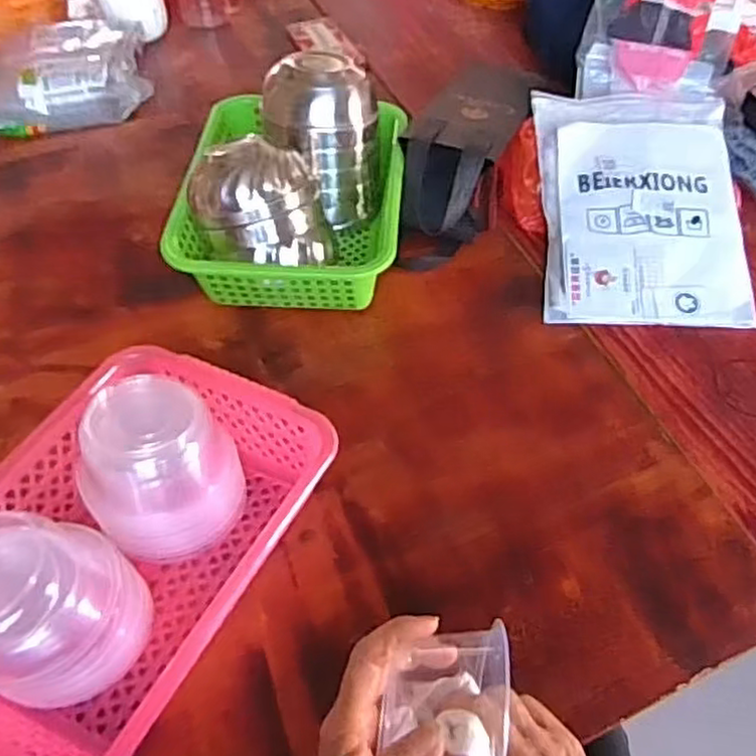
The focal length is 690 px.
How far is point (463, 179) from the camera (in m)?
0.734
